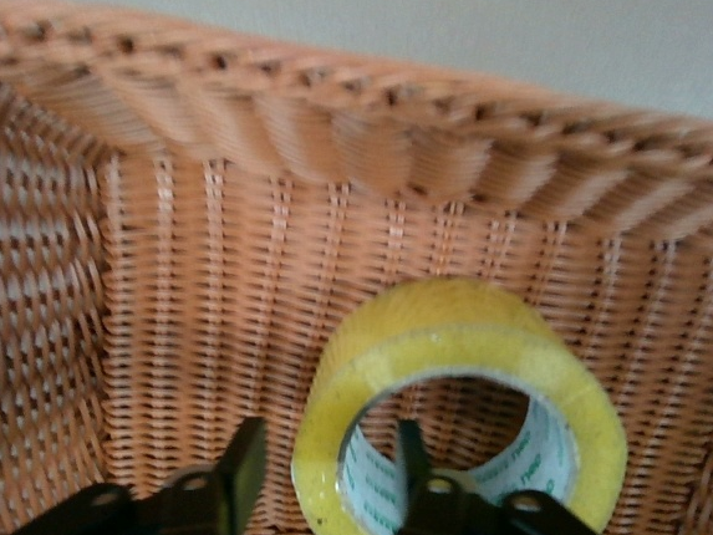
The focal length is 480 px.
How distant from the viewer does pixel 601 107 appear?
4.91 inches

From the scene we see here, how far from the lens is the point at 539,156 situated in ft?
0.456

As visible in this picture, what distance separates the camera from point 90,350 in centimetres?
20.6

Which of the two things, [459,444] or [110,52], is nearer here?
[110,52]

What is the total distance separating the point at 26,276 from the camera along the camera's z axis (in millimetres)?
175

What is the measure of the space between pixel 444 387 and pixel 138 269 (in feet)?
0.465

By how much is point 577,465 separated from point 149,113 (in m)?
0.185

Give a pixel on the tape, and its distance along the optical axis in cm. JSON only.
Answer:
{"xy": [456, 337], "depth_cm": 15.1}

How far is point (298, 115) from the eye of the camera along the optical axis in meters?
0.142

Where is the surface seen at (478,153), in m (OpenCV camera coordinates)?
(0.037, -0.034, 0.145)

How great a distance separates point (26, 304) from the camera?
0.178 meters

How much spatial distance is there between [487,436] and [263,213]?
0.140 m

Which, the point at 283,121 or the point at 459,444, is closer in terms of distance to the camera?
the point at 283,121

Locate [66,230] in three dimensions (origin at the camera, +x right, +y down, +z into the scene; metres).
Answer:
(-0.112, -0.014, 0.185)

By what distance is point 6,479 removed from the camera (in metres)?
0.184

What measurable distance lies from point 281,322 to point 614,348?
5.61 inches

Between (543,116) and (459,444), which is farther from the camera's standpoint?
(459,444)

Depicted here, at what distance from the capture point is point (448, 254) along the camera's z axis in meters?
0.198
